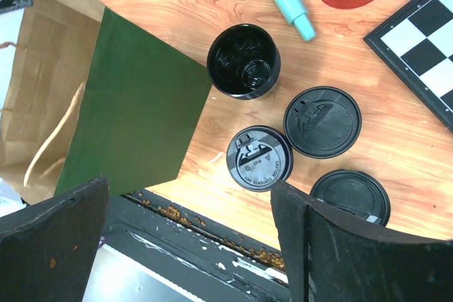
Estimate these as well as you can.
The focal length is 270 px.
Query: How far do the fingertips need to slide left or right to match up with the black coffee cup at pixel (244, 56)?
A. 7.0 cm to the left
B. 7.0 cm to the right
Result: B
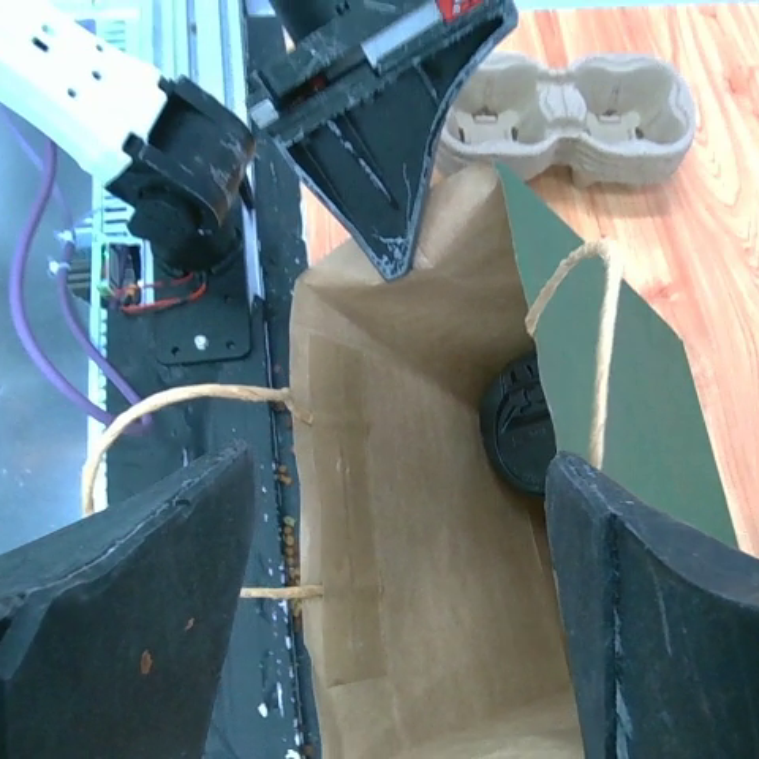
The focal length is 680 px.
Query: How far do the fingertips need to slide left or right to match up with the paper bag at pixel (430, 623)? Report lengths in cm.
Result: 0.8 cm to the right.
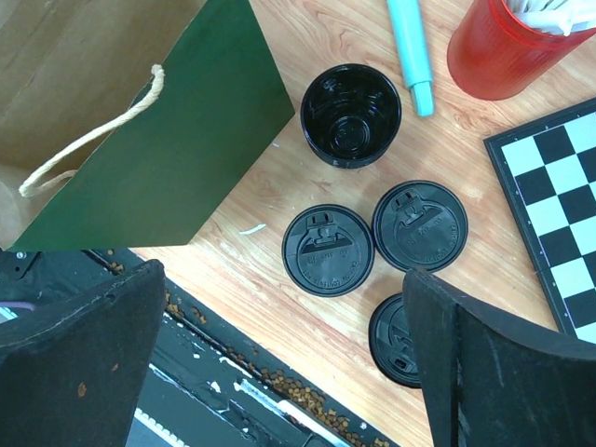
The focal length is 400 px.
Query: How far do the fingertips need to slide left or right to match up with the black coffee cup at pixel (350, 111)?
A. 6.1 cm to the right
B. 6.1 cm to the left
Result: A
